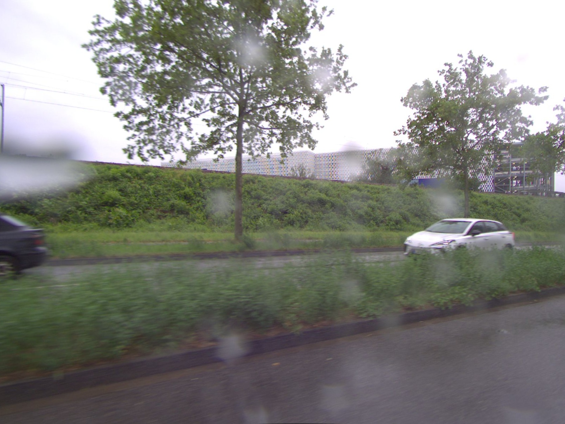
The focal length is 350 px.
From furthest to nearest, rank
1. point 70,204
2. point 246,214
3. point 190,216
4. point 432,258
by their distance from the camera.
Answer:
point 246,214
point 190,216
point 70,204
point 432,258

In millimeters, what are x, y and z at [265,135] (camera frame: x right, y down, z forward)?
(-782, -3477, 16547)

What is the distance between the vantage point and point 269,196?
108 ft

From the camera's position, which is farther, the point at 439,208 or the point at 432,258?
the point at 439,208

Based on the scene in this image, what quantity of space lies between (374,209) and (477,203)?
65.1ft

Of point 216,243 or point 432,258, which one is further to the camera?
point 216,243

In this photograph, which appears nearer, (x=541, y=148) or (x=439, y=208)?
(x=541, y=148)

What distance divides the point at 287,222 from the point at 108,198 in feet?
44.1

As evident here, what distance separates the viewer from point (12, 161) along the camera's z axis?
25046 mm

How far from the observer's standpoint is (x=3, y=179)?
23.8 meters

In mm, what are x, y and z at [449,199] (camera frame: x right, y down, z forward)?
(21399, -1552, 43436)

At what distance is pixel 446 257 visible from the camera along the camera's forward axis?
6696 millimetres

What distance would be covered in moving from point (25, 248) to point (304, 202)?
26.2 m

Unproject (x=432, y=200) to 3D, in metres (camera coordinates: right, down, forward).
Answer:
(18.76, -1.43, 42.64)

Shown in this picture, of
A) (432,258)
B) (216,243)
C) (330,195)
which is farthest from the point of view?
(330,195)

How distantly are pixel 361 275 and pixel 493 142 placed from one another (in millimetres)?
19994

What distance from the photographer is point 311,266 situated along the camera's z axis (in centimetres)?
578

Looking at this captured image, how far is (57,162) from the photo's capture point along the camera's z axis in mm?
27864

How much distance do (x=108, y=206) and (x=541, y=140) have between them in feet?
111

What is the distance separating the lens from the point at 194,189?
97.1 ft

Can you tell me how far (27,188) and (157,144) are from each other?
1531 centimetres

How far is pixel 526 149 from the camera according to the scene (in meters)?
27.7

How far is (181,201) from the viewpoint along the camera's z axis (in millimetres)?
26935
